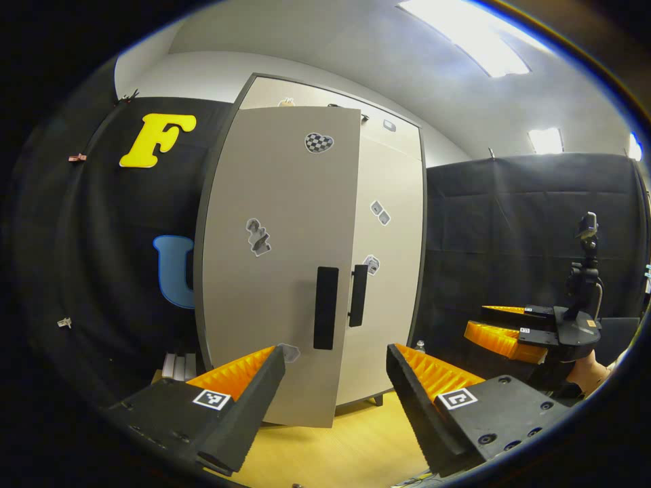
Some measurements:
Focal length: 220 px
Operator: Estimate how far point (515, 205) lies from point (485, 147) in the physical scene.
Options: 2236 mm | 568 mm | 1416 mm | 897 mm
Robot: 2236 mm
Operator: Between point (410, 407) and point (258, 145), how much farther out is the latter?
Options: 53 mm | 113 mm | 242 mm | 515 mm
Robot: 242 mm
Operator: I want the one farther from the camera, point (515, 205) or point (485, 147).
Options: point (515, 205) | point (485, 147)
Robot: point (485, 147)
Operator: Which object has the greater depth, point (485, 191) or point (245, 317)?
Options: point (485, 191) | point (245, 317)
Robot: point (485, 191)
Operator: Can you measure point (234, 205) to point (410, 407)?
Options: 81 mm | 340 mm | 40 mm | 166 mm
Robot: 340 mm
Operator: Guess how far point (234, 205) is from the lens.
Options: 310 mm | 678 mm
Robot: 310 mm
